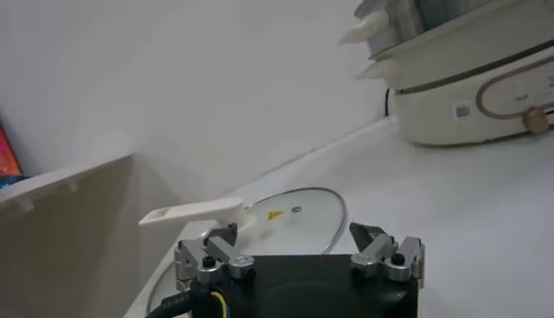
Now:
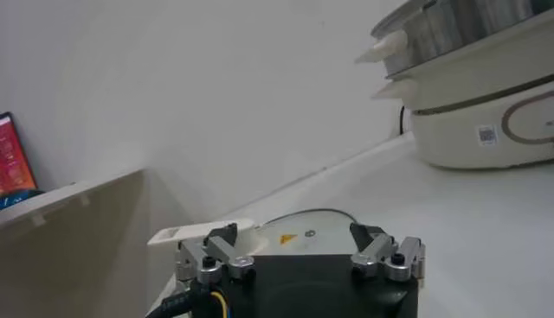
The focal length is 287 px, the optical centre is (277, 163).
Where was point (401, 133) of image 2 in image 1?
[386, 115]
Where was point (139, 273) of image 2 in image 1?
[132, 257]
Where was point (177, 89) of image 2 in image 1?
[163, 72]
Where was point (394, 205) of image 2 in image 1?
[376, 181]
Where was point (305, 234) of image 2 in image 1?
[292, 210]
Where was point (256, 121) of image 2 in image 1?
[244, 104]
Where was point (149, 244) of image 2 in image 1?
[140, 223]
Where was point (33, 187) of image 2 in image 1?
[18, 173]
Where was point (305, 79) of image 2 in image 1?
[292, 61]
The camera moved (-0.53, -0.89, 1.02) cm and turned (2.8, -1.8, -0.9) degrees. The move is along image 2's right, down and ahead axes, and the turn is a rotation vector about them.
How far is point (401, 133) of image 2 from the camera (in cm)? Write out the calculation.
Same point in image 1: (386, 115)
Lens distortion: small
Without the rotation = (386, 115) rotated by (-2.8, 1.8, 0.9) degrees = (396, 131)
Parallax in x = 396 - 401 = -5 px, too small to triangulate
Depth ~ 69.7 cm
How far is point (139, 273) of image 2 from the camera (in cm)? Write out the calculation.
Same point in image 1: (132, 257)
Lens distortion: small
Without the rotation = (132, 257) rotated by (-2.8, 1.8, 0.9) degrees = (139, 269)
Parallax in y = 269 - 273 = -4 px, too small to triangulate
Depth ~ 78.7 cm
